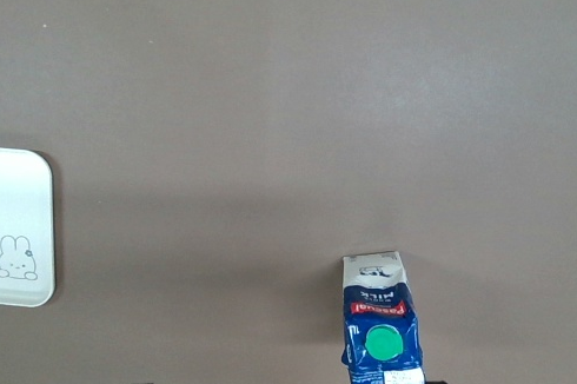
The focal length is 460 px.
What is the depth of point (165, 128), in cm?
59.2
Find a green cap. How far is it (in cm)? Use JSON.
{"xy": [383, 343], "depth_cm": 42.5}
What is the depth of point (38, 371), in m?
0.670
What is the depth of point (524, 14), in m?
0.547
